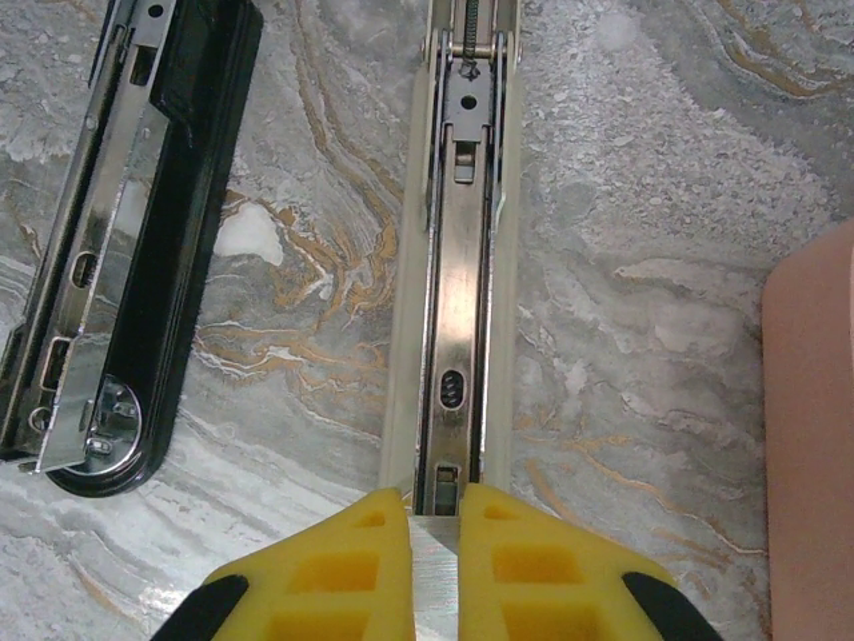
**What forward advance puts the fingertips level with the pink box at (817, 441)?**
24 mm

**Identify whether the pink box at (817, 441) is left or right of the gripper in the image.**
Right

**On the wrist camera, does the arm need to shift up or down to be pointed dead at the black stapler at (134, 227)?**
Up

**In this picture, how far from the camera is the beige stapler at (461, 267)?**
123 mm

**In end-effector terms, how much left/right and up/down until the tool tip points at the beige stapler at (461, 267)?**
Right: 7 mm / up: 31 mm

